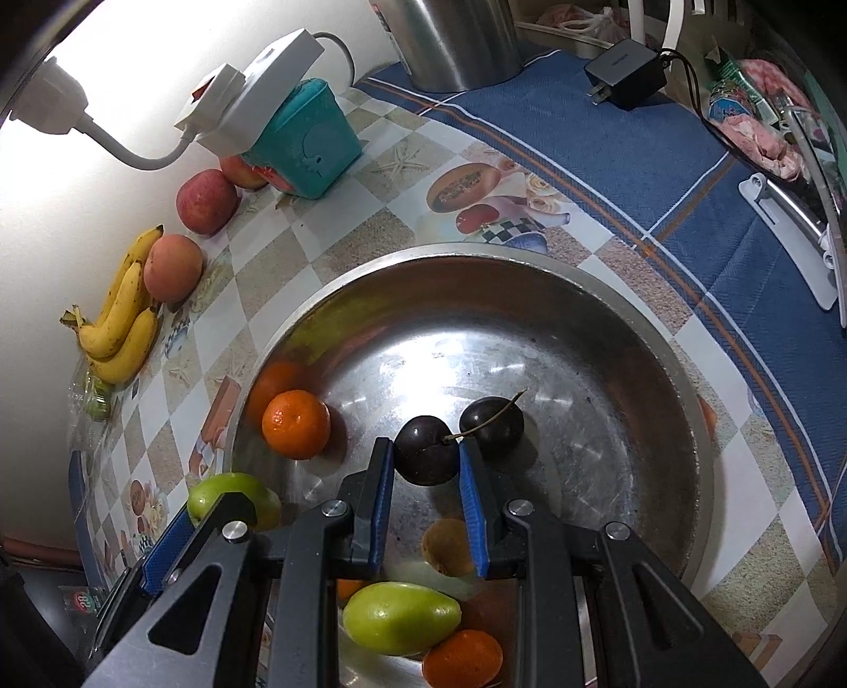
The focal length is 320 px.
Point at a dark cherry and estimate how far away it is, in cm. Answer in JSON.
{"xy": [424, 459], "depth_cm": 11.4}
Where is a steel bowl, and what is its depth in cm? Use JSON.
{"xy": [419, 331], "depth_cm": 16.6}
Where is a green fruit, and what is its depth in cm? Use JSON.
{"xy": [398, 619], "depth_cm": 10.3}
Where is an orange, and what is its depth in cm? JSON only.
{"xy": [295, 421], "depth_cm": 14.8}
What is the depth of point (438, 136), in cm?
21.0
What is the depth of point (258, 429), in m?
0.163
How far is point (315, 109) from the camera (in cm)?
17.3
